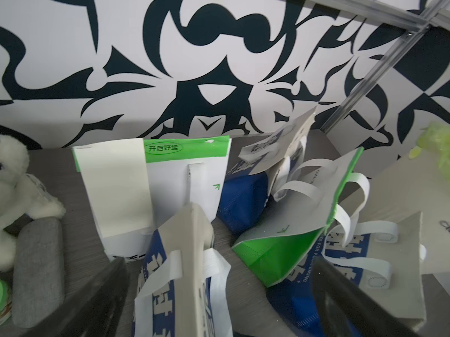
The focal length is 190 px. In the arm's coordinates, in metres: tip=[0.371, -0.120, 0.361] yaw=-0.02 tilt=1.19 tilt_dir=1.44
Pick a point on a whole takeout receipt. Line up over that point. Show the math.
Whole takeout receipt: at (115, 187)
Going straight down, the gripper lands at: (188, 296)
Offset right in the picture ≈ -0.099 m
Offset up in the picture ≈ 0.111 m
Picture right, in the arm's axes = (cos(yaw), sin(yaw)) = (cos(-0.02), sin(-0.02)) = (1.000, -0.020)
Picture up, in the arm's axes = (-sin(yaw), cos(yaw)) = (0.020, 1.000)
Move = offset right * picture right + offset up * picture up = -0.099 * (1.000, -0.020) + 0.111 * (0.020, 1.000) = (-0.097, 0.113) m
New position = tip + move = (0.371, -0.120) + (-0.097, 0.113) = (0.274, -0.007) m
Distance to move = sqrt((-0.097)^2 + 0.113^2) = 0.149 m
Already lined up (within 0.02 m)? 0.149 >= 0.02, so no
